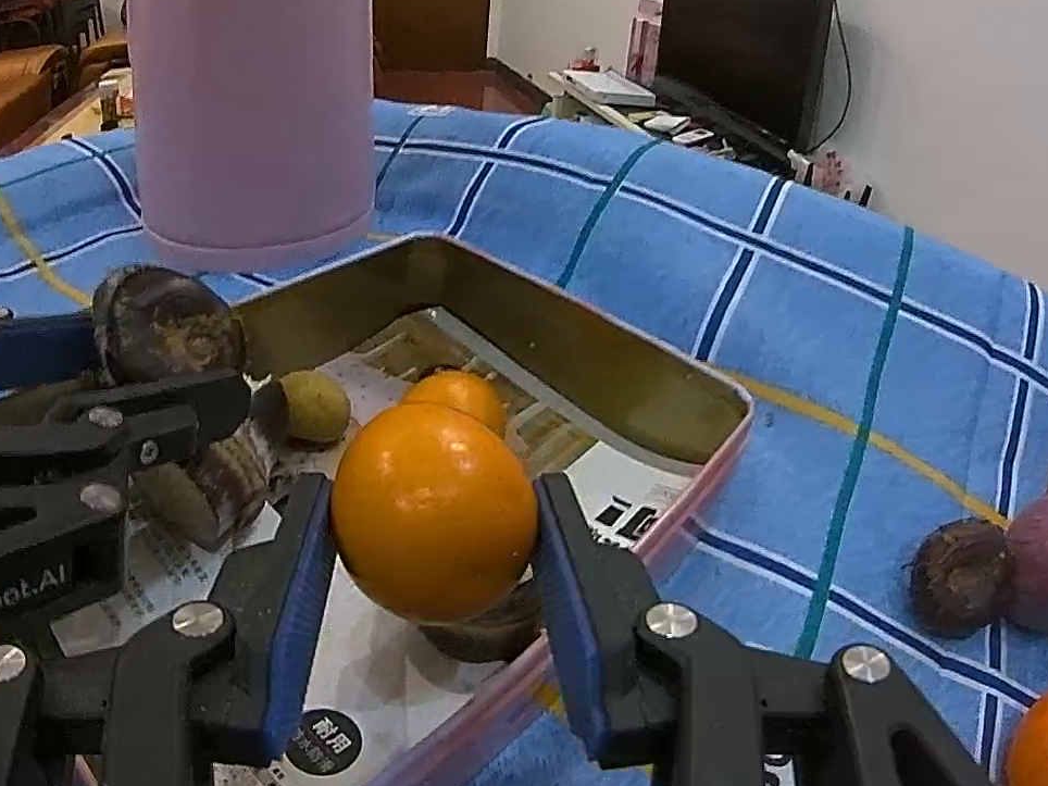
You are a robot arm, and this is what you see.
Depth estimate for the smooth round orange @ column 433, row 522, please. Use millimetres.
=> 99mm
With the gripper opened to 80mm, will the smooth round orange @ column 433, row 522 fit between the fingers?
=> yes
